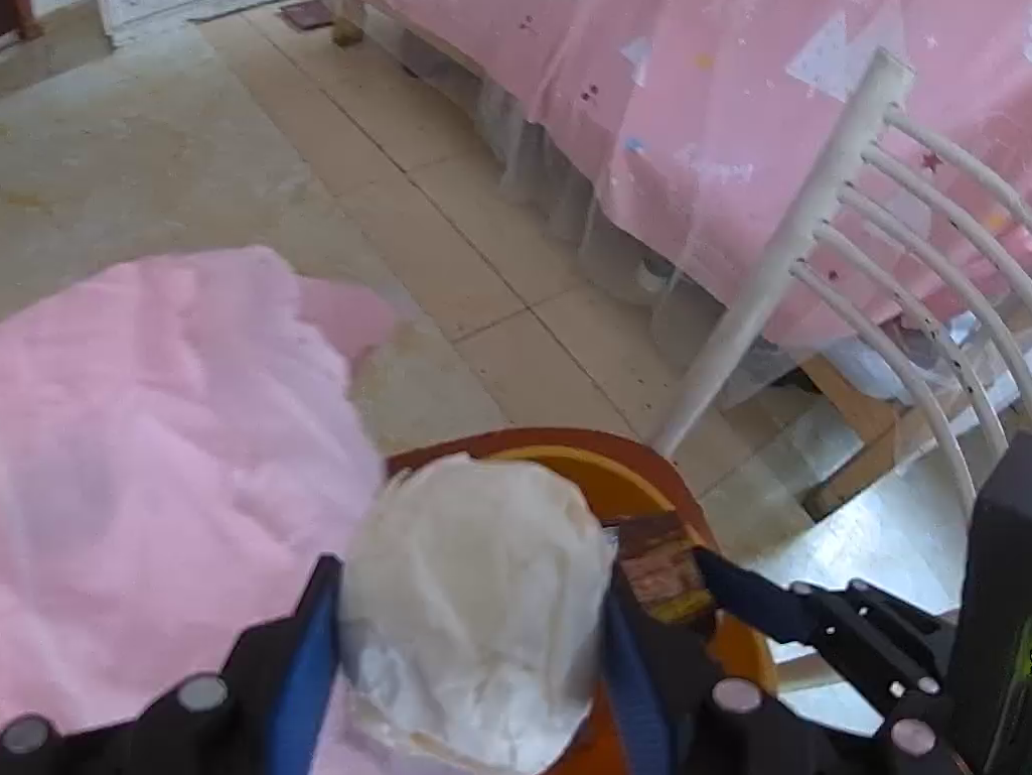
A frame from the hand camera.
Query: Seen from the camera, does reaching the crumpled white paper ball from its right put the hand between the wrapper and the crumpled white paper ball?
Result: Yes
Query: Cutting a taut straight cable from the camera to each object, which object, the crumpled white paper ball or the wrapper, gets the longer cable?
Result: The wrapper
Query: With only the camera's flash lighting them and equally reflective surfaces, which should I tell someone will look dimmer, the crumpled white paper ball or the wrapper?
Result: The wrapper
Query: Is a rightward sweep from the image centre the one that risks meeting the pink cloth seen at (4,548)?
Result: No
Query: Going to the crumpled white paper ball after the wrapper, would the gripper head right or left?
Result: Left
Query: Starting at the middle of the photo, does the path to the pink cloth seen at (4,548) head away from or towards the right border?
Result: Away from
